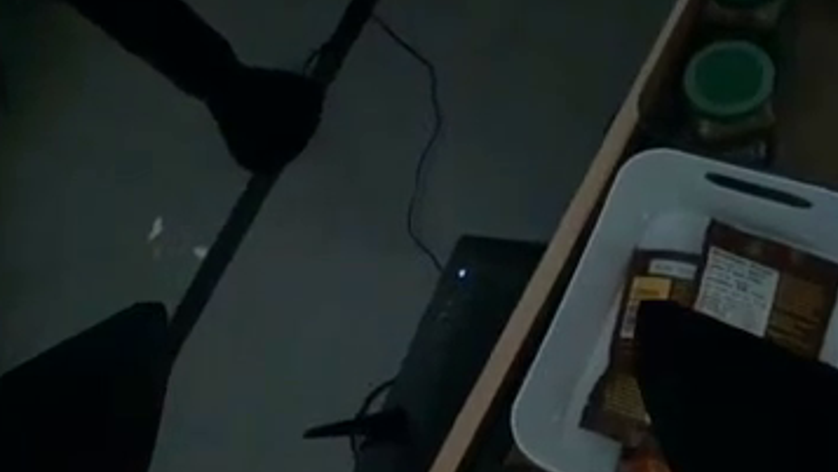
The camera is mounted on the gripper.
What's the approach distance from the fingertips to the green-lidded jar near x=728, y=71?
Roughly 31.3 cm.
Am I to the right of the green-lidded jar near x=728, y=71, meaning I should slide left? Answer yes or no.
no
